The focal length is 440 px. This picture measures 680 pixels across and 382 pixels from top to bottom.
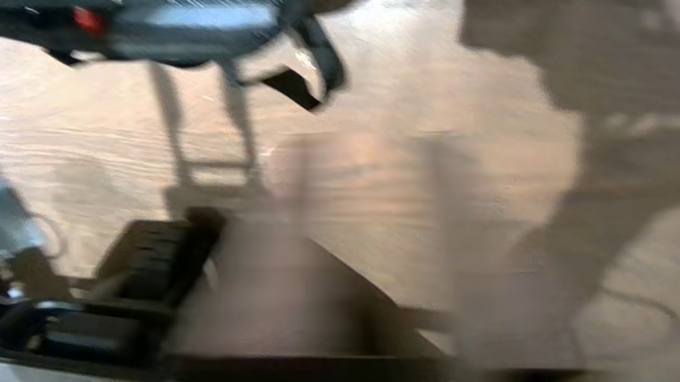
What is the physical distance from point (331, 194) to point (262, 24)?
0.29 m

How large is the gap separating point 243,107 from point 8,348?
0.34 meters

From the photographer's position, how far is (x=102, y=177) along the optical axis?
0.61m

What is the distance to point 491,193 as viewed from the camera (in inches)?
19.93

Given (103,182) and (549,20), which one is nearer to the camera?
(549,20)

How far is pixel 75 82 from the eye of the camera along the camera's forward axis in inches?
20.91

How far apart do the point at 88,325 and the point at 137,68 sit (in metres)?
0.29

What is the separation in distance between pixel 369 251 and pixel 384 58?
268mm

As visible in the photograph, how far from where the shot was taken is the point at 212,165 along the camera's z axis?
1.848ft

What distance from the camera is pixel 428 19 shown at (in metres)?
0.41

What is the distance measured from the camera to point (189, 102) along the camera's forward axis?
0.52 m

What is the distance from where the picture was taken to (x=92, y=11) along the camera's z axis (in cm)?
30.8

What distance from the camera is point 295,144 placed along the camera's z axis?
20.49 inches

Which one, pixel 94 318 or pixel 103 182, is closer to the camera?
pixel 94 318

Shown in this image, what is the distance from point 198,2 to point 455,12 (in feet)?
0.77

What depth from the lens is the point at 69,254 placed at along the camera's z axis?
28.92 inches

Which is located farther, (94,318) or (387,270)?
(387,270)

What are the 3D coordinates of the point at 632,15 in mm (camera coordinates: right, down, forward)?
(254, -152, 374)

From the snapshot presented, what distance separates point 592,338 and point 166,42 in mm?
637

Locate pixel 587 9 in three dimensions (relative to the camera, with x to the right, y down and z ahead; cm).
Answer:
(21.8, -16.0, 37.8)

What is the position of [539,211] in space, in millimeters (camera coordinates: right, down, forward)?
(229, 24, 506)
